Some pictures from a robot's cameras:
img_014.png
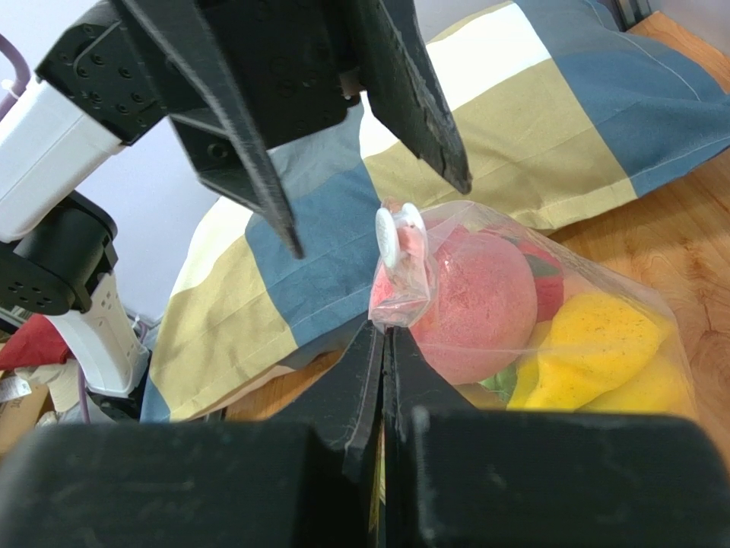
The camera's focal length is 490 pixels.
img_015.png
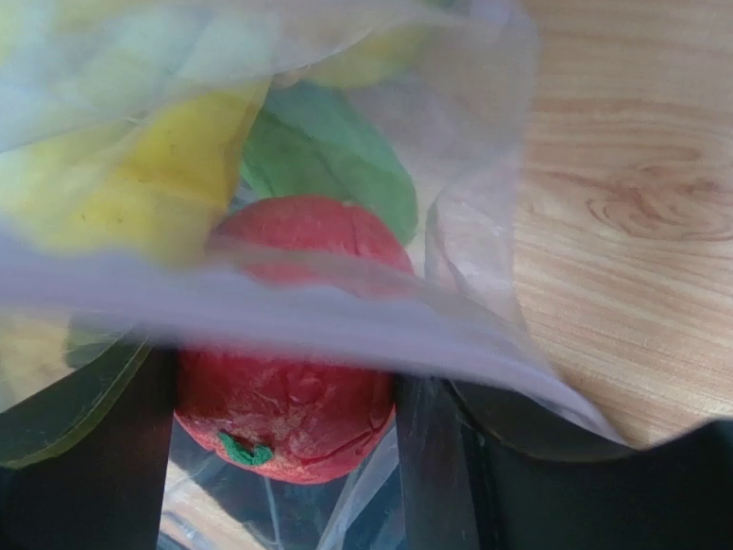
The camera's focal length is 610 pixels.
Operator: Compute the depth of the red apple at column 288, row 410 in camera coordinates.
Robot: 128mm
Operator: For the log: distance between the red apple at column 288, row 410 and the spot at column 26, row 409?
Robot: 57mm
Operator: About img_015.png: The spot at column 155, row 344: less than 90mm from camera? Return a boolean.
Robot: false
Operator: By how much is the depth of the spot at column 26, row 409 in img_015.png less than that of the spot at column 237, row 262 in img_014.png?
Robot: 471mm
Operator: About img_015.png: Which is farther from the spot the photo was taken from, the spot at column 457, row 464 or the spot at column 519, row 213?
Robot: the spot at column 519, row 213
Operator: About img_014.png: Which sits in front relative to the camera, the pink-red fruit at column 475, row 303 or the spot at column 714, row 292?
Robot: the pink-red fruit at column 475, row 303
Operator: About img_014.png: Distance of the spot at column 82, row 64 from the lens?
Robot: 255mm
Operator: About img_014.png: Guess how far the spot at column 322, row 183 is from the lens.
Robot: 512mm
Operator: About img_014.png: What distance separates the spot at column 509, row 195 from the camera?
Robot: 422mm
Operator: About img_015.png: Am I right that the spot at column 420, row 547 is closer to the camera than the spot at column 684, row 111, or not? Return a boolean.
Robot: true
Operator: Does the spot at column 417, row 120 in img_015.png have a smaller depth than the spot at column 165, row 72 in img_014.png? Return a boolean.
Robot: false
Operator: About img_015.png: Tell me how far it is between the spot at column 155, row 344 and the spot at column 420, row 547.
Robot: 63mm
